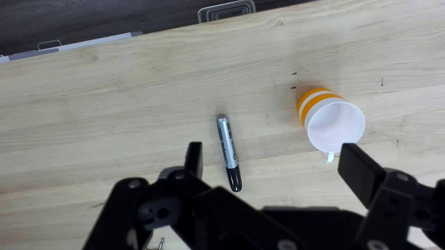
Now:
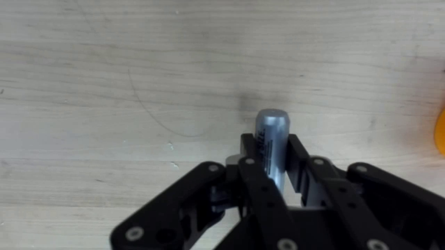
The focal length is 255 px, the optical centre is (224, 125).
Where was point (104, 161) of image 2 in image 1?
[155, 152]
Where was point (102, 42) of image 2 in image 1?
[145, 106]
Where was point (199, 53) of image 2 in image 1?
[183, 102]
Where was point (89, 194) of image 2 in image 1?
[152, 168]
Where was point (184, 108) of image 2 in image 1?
[182, 125]
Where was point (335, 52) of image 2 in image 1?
[239, 90]
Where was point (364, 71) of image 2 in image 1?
[254, 95]
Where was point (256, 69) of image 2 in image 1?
[208, 104]
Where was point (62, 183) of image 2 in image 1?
[140, 165]
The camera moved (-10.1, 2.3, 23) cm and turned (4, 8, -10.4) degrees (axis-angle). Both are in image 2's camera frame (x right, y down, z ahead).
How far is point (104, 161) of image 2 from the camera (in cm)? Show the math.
Same point in image 1: (155, 152)
Lens distortion: small
Corrected for the turn = (155, 152) rotated by (-4, -8, 10.4) degrees = (109, 155)
Disparity in y = 155 - 161 = -6 px, too small to triangulate
Estimated depth: about 19.5 cm
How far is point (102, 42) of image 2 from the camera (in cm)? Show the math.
Same point in image 1: (145, 106)
Lens distortion: small
Corrected for the turn = (145, 106) rotated by (-4, -8, 10.4) degrees = (108, 105)
Disparity in y = 105 - 42 = 63 px
Pixels from centre = 105 - 125 = -20 px
Depth = (focal length * move down - pixels from centre * move ahead) / disparity = (255 * 2.3 - (-20) * 23) / 63 = (586.5 - (-460)) / 63 = 1046.5 / 63 = 16.6 cm
